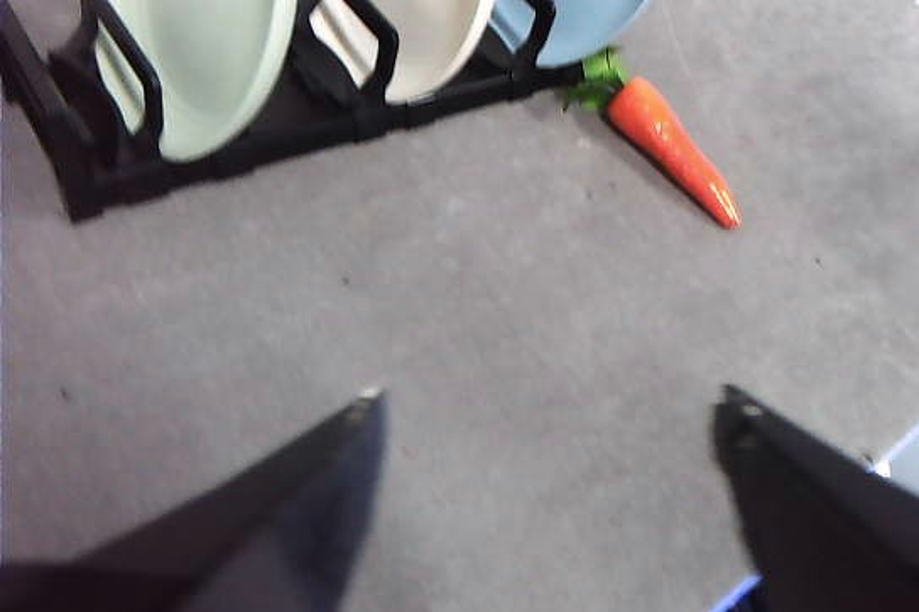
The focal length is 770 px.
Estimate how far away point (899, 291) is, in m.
0.591
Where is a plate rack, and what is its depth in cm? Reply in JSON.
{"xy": [107, 164], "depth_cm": 42.8}
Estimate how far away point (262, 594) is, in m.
0.088
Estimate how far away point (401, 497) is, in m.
0.372
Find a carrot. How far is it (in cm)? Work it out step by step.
Location: (636, 109)
Endpoints: (585, 68), (732, 192)
Size in pixels = √((732 − 585)² + (192 − 68)²) = 192 px
Actual size ≈ 15.6 cm
Distance from the camera = focal length × actual size / size in pixels = 770 × 15.6 / 192 = 62.6 cm
